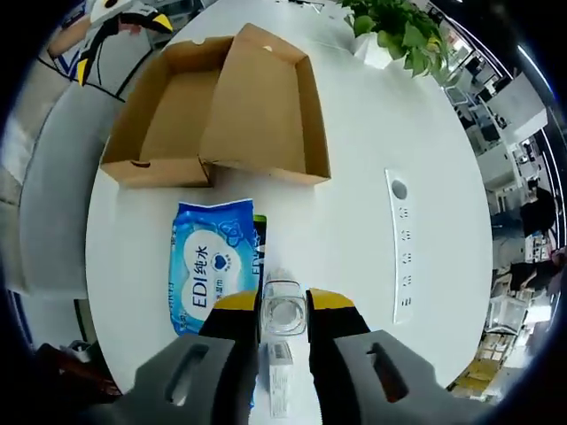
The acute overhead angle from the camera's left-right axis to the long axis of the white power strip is 90 deg.
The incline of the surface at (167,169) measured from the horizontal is 89 deg.
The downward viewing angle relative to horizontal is 75 deg.
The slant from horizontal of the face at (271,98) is 32 deg.
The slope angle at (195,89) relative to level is 1 deg.
